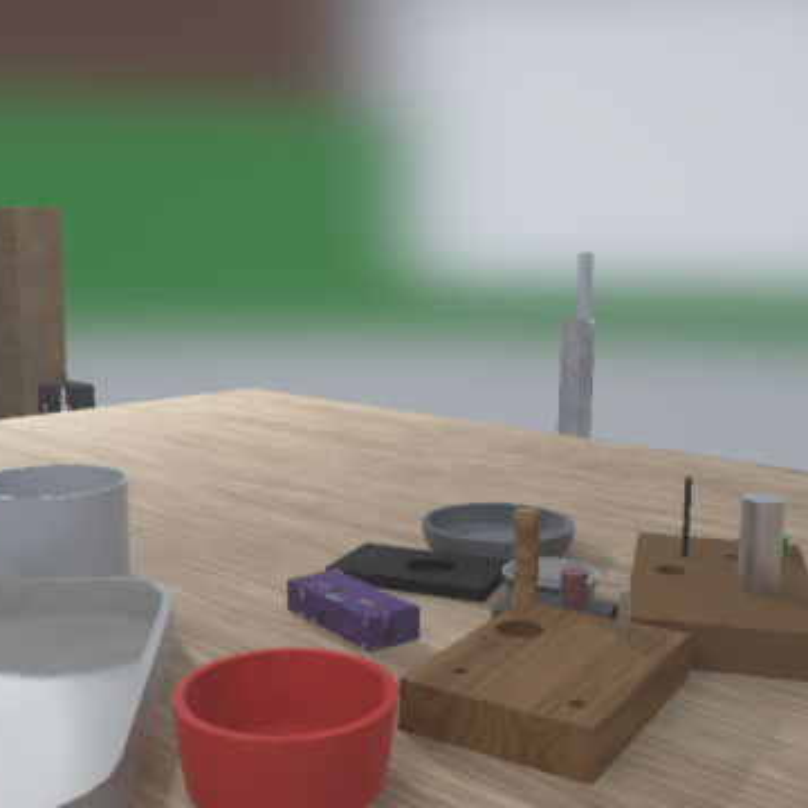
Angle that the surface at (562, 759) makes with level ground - 90°
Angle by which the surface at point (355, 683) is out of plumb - 5°
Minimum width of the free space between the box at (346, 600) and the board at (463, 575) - 3.2 centimetres
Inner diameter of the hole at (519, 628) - 2.5 centimetres
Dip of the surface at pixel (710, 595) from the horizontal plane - 0°
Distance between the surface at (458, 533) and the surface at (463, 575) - 12.1 centimetres
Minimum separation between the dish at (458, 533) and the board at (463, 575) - 0.7 centimetres
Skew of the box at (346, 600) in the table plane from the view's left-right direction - 52°
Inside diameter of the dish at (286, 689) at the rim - 8.5 centimetres
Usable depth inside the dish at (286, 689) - 3.3 centimetres
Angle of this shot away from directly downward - 81°
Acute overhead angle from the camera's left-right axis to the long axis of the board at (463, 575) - 23°
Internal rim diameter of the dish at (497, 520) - 10.4 centimetres
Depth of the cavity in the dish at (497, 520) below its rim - 1.5 centimetres
